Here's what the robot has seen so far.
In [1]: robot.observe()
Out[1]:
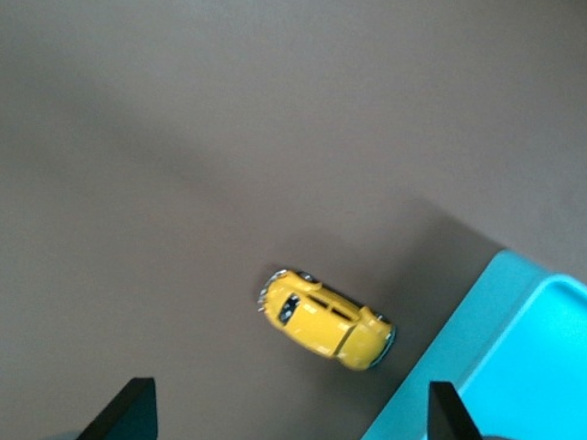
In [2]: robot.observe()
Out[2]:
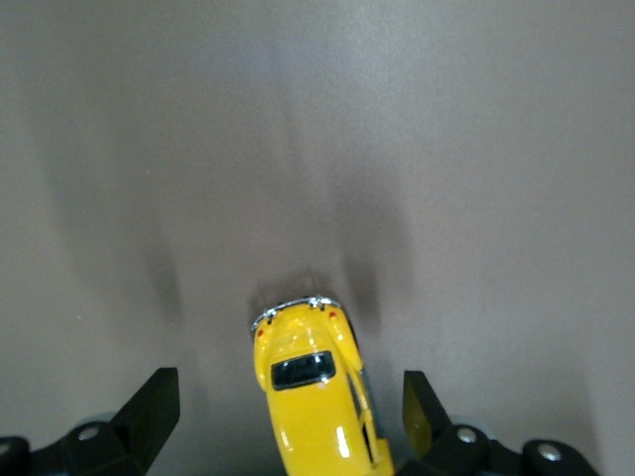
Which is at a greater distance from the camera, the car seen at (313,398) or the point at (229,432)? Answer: The point at (229,432).
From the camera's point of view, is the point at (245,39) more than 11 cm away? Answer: Yes.
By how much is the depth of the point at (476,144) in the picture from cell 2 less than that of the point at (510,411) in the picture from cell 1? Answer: 24.1 cm.
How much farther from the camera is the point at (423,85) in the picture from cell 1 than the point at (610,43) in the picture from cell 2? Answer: 19.4 cm.
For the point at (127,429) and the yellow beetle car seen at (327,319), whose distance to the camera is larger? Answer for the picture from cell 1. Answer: The yellow beetle car seen at (327,319).
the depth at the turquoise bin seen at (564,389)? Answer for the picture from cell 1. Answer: About 38.2 cm.
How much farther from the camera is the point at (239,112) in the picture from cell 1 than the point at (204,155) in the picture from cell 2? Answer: 20.2 cm.
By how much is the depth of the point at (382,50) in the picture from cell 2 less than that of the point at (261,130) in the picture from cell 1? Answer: 21.2 cm.
